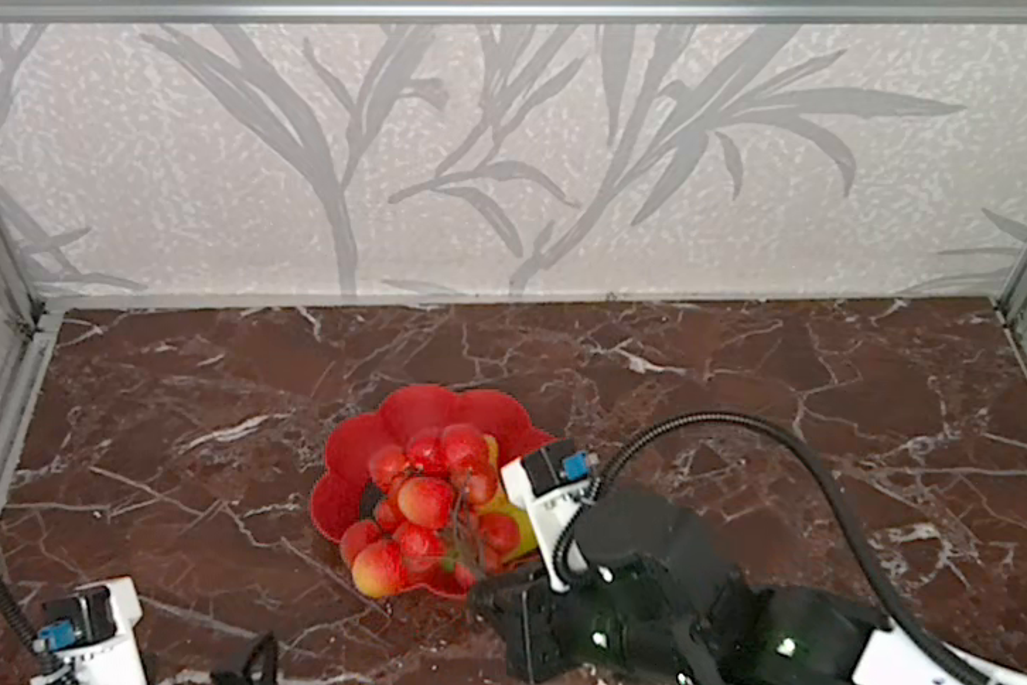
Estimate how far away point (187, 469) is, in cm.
108.9
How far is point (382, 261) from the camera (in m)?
1.24
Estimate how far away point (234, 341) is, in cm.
120.5
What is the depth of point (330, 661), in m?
0.95
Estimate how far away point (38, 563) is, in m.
1.01
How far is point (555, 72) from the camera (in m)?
1.05
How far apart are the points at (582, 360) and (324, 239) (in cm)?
33.1
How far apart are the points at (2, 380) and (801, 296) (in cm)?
96.1
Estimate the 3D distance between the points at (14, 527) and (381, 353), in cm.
42.7
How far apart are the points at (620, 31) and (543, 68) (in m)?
0.08
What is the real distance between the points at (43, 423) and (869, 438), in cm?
89.2
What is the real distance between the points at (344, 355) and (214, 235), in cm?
20.7
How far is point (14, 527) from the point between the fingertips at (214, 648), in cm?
43.8
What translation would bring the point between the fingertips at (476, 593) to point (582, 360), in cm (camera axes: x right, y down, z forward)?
12.1, -18.3, 43.1
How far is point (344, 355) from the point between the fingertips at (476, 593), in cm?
49.8
